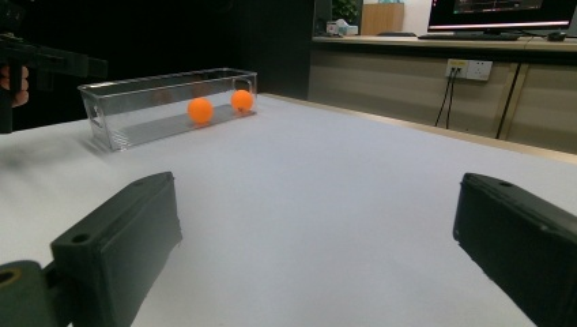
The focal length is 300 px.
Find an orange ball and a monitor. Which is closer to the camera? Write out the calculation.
Orange ball: at (200, 111), depth ≈ 44.4 cm
Monitor: at (489, 17), depth ≈ 146.3 cm
Depths: 44.4 < 146.3
Closer: orange ball
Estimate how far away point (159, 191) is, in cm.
8.2
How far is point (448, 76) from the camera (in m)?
1.330
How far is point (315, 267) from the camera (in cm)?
19.9
